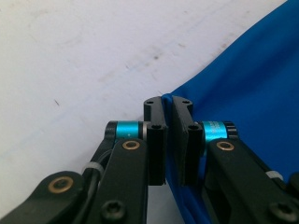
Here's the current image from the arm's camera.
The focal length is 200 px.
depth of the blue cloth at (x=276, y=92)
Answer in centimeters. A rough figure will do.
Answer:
It's about 17 cm away.
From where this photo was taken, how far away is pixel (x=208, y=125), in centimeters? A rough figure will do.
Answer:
Maybe 9 cm.
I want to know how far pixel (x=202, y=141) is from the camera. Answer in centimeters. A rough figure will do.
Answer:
9 cm, roughly.
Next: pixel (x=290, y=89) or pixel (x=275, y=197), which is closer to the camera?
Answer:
Pixel (x=275, y=197) is in front.
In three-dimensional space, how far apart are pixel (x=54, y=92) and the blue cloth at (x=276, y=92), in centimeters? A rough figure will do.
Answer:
It's about 18 cm.
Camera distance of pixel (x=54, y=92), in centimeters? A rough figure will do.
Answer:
16 cm from the camera.
